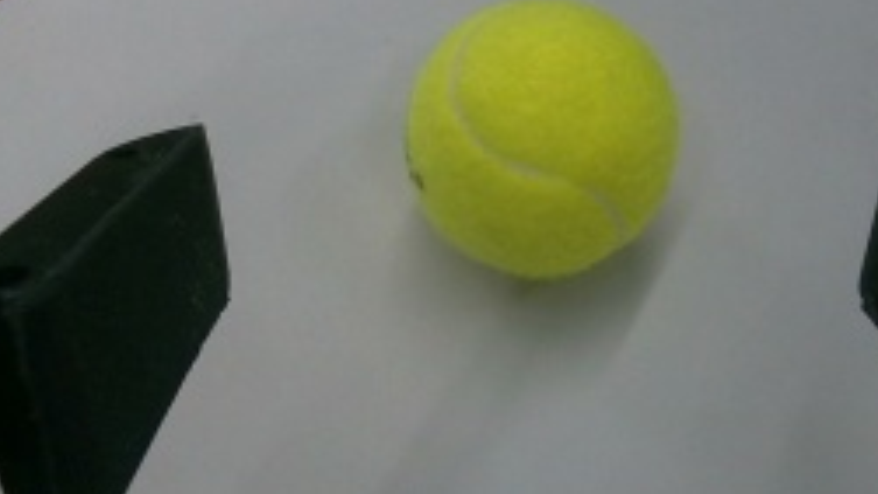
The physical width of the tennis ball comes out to 60 mm.
